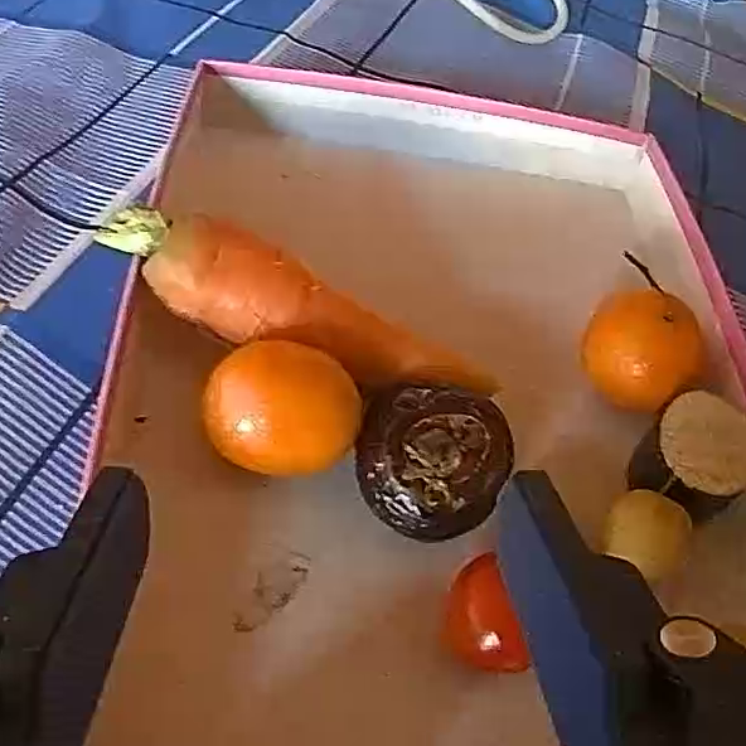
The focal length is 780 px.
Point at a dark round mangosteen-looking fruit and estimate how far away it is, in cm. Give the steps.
Pixel: (430, 461)
Edges: (410, 539), (454, 385)
Size in the image = √((454 − 410)² + (539 − 385)²) = 160 px
True size ≈ 4.2 cm
Distance from the camera = focal length × true size ÷ size in the image = 780 × 4.2 ÷ 160 = 20.5 cm
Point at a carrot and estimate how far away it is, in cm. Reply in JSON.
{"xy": [263, 290], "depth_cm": 20.3}
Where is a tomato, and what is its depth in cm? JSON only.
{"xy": [475, 619], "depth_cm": 16.3}
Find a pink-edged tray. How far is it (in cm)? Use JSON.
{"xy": [451, 221], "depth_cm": 28.4}
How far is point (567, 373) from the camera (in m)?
0.24
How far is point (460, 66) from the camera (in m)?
0.37
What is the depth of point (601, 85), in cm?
37.8
